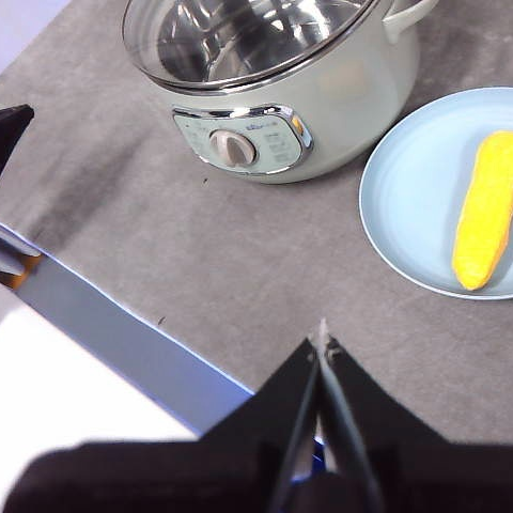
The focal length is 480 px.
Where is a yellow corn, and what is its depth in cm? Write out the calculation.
Location: (506, 154)
Opposite edges: (466, 287), (511, 132)
Apparent size = √((511 − 466)² + (287 − 132)²) = 161 px
True size ≈ 12.8 cm
Depth = focal length × true size / apparent size = 480 × 12.8 / 161 = 38.2 cm
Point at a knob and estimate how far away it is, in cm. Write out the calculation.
Location: (232, 146)
Opposite edges: (221, 129), (246, 165)
Apparent size = √((246 − 221)² + (165 − 129)²) = 44 px
True size ≈ 3.5 cm
Depth = focal length × true size / apparent size = 480 × 3.5 / 44 = 38.2 cm
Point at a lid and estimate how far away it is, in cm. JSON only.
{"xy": [187, 43], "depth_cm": 46.1}
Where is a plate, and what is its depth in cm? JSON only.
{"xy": [417, 171], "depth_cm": 42.9}
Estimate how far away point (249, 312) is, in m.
0.424
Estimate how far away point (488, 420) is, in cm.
32.9
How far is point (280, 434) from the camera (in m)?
0.081
